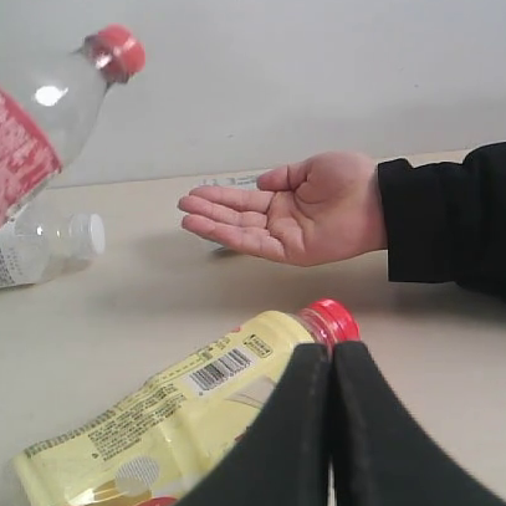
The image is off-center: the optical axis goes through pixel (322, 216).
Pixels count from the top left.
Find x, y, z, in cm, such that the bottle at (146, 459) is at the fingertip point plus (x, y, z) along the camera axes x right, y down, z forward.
-6.5, 5.4, 10.3
